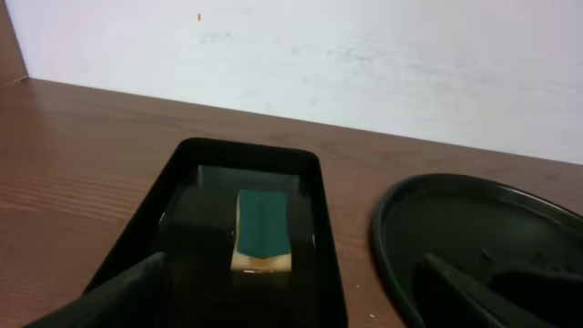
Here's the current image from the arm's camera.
fingertip-to-smaller rectangular black tray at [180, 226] lateral offset: Left by 5 inches.
the dark green sponge L/R of the gripper: Left.
fingertip plane to the dark green sponge: 6 inches.
the smaller rectangular black tray forward separation from the fingertips along the gripper's pointing direction: 7 inches.
